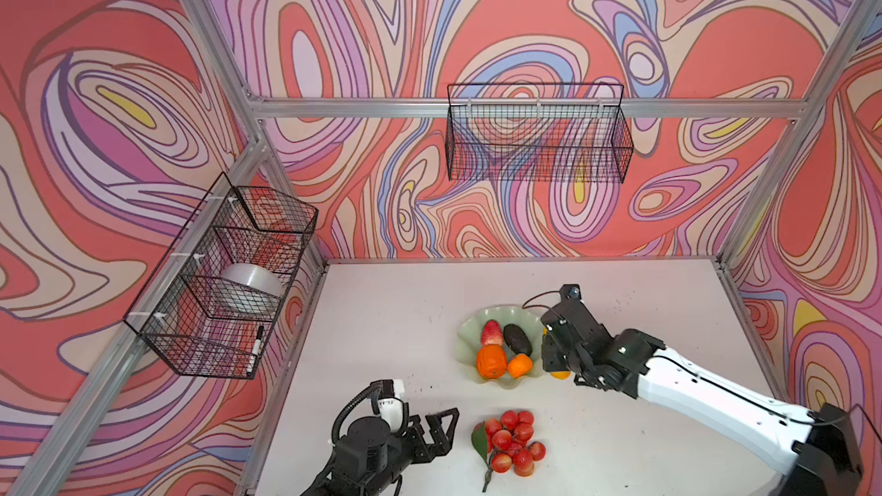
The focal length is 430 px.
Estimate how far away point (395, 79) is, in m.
0.906
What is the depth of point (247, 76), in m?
0.878
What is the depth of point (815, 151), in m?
0.936
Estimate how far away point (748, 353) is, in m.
1.041
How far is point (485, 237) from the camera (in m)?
1.231
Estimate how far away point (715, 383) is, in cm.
50.3
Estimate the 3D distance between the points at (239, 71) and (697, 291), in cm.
119.8
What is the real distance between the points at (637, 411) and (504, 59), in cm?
80.2
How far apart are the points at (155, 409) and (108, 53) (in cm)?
53.9
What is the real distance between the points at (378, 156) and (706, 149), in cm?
79.7
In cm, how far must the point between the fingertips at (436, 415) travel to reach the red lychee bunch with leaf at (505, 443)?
15.3
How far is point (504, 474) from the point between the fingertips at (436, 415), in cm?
18.6
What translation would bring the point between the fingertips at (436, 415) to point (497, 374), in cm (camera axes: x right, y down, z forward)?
10.6, -4.1, 19.0
